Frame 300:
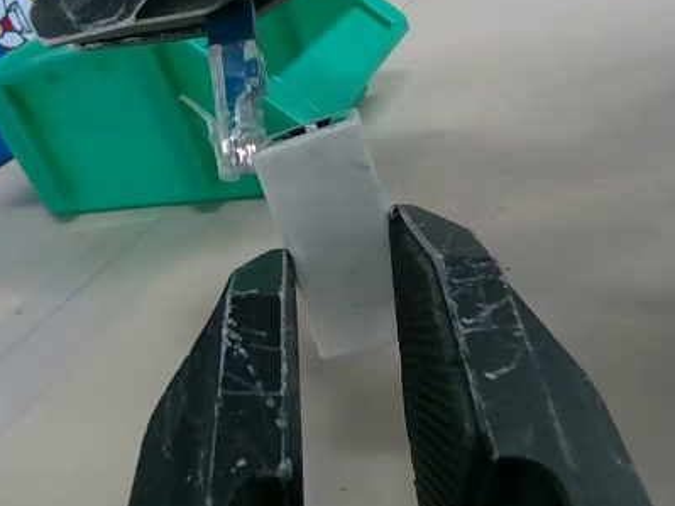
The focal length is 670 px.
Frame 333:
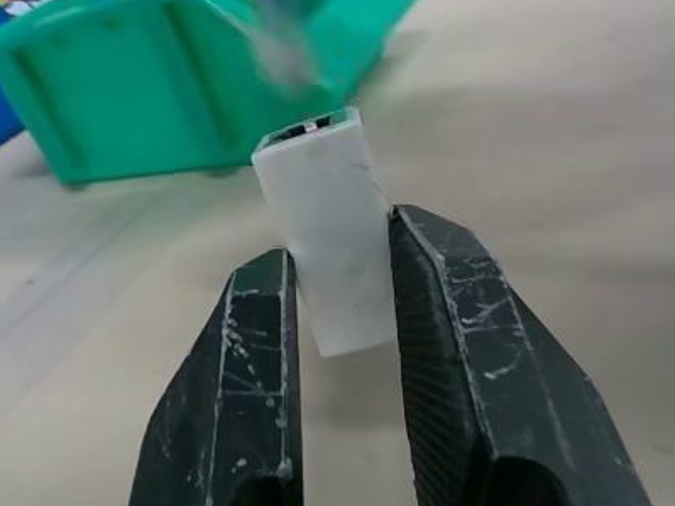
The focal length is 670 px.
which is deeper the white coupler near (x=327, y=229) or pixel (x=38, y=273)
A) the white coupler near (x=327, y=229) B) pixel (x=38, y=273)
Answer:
B) pixel (x=38, y=273)
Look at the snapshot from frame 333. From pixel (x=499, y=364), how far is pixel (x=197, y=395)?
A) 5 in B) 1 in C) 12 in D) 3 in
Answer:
B) 1 in
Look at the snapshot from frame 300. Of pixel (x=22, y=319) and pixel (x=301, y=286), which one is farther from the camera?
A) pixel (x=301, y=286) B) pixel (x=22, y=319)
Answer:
B) pixel (x=22, y=319)
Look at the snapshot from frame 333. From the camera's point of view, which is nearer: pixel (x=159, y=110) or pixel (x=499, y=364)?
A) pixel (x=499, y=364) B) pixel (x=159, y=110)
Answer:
A) pixel (x=499, y=364)
